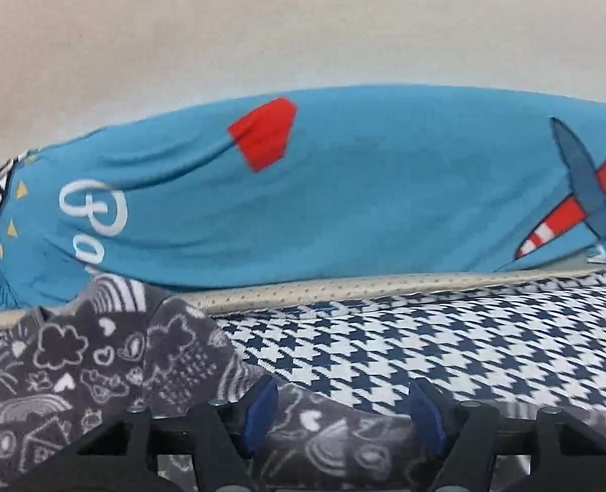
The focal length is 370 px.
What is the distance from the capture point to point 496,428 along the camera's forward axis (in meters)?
0.070

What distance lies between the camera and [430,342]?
23.4 cm

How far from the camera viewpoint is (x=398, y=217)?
29.5cm

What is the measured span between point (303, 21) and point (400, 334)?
0.311m

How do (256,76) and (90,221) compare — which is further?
(256,76)

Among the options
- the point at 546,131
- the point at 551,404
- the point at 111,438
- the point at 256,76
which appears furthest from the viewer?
the point at 256,76

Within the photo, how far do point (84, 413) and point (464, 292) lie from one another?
0.283m

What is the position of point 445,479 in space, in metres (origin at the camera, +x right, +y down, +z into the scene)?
(0.025, 0.041, 0.053)

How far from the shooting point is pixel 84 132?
37.7 centimetres

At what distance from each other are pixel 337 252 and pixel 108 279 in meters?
0.177

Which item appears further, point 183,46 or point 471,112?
point 183,46

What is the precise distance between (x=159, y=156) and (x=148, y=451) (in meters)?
0.279

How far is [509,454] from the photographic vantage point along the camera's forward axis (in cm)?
6.8

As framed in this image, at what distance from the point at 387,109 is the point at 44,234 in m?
0.346

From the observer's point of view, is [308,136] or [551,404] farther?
[308,136]

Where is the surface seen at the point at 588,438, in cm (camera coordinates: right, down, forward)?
(6.3, 4.1, 5.6)

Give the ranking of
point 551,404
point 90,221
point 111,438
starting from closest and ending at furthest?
point 111,438
point 551,404
point 90,221

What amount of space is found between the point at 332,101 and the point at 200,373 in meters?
0.230

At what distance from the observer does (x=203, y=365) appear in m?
0.188

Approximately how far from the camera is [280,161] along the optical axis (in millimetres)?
296

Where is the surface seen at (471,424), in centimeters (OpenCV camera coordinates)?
(3.9, 4.1, 7.3)

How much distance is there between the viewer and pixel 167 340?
7.36 inches

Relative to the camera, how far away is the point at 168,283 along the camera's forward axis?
31.3 centimetres
